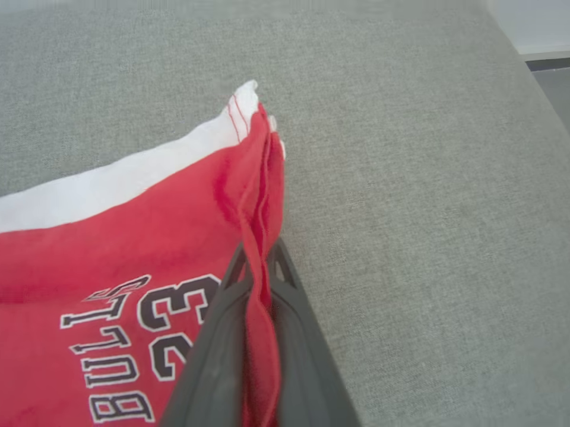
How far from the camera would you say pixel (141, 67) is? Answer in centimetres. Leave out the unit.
20.5
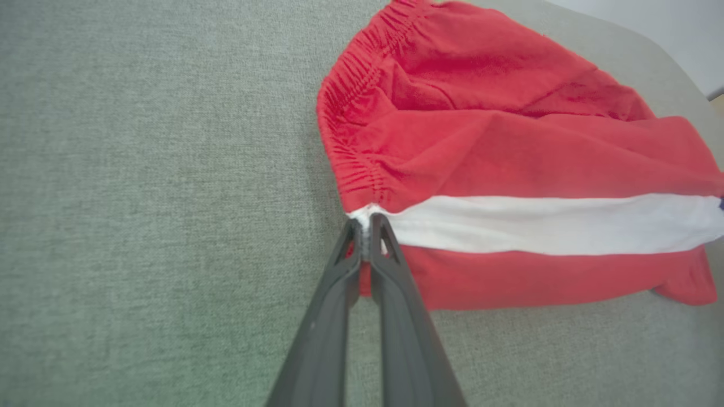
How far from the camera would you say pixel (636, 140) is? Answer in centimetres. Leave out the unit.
15.8
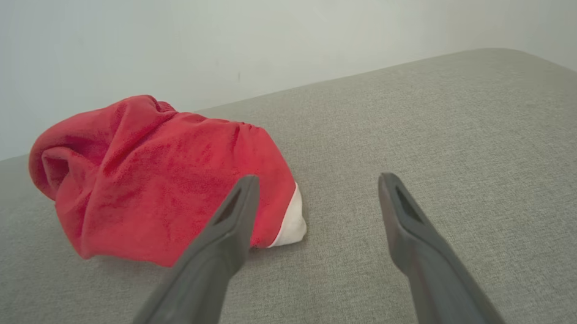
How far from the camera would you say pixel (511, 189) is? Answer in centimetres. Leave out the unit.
19.5
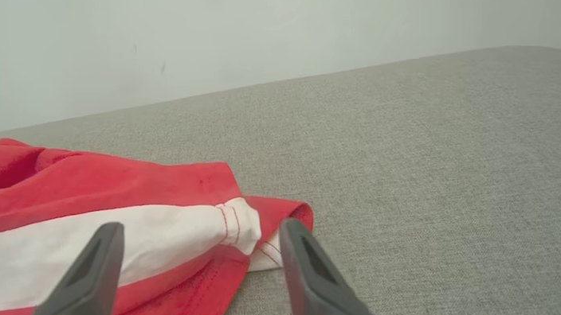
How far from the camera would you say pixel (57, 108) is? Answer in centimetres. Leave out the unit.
63.6
